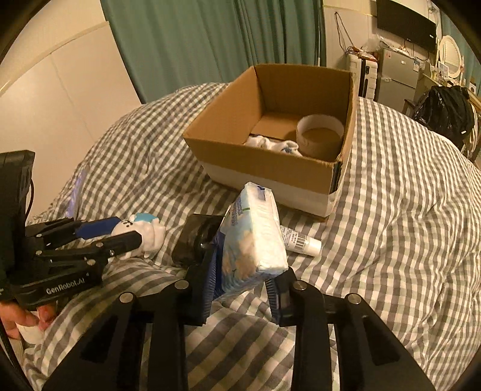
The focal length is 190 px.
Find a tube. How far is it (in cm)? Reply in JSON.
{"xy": [296, 242], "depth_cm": 19.0}
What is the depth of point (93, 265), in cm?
9.2
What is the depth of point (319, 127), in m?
0.29
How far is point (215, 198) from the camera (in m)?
0.28
